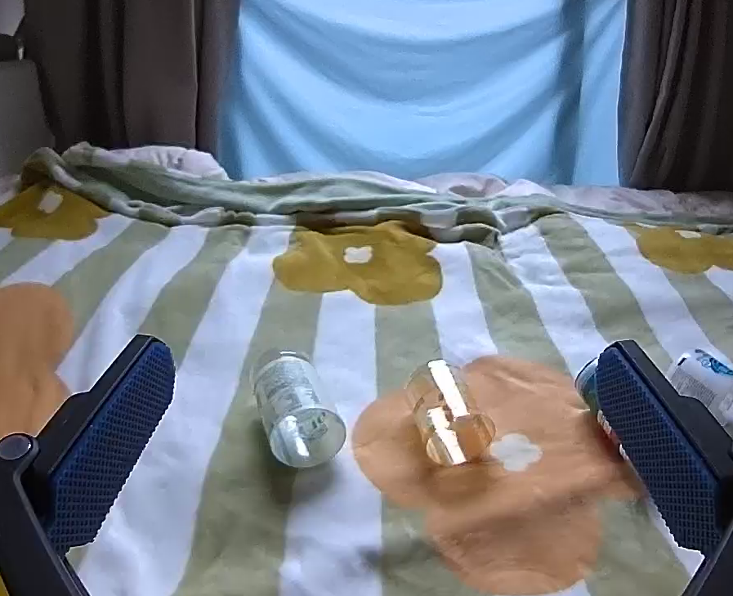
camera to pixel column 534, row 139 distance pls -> 1.264 meters
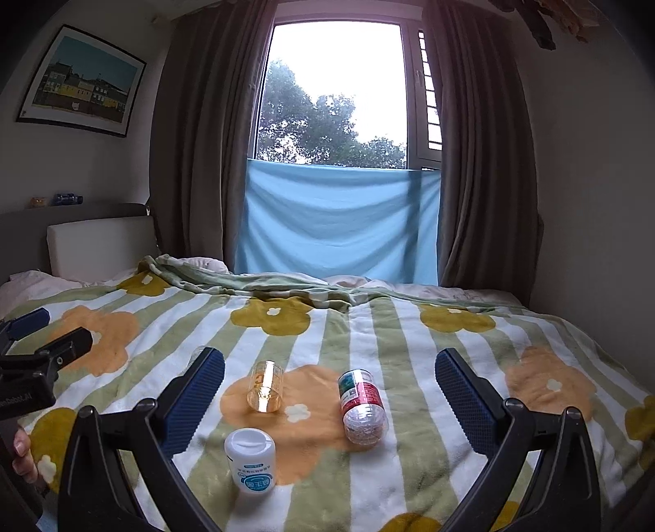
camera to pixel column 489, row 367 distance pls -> 0.469 meters
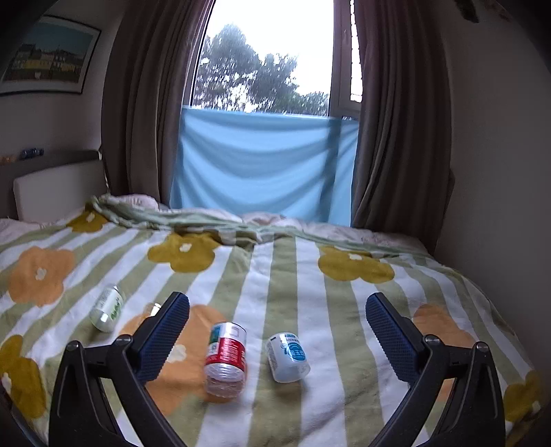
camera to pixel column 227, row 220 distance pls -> 0.828 meters
